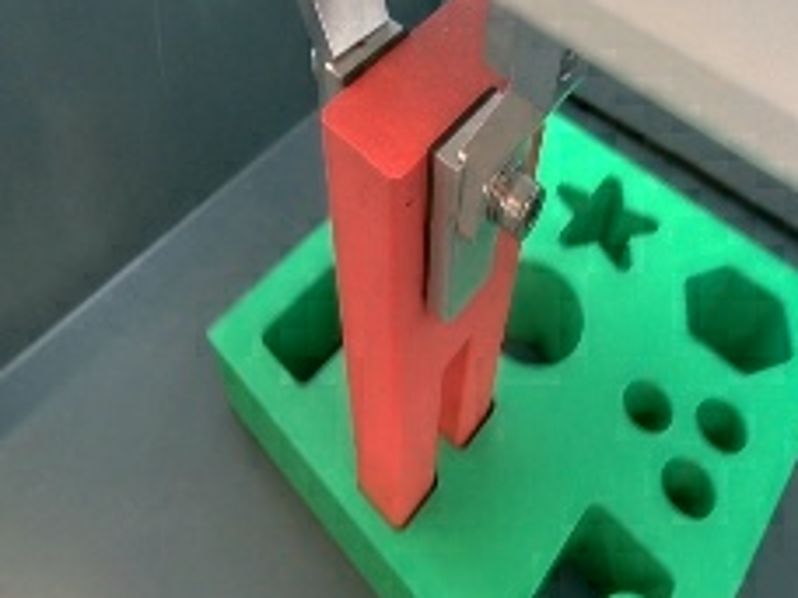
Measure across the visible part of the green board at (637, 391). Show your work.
Real size ~ 24.3 cm
Edges: (379, 591), (791, 272)
Apparent size = sqrt((791 - 379)**2 + (591 - 272)**2) = 521 px
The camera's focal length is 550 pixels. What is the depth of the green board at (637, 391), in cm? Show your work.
Depth = focal length * real size / apparent size = 550 * 24.3 / 521 = 25.7 cm
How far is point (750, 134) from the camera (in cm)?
6.7
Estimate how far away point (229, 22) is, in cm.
36.1
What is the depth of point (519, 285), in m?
0.301
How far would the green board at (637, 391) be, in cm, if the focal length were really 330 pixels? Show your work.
Depth = focal length * real size / apparent size = 330 * 24.3 / 521 = 15.4 cm
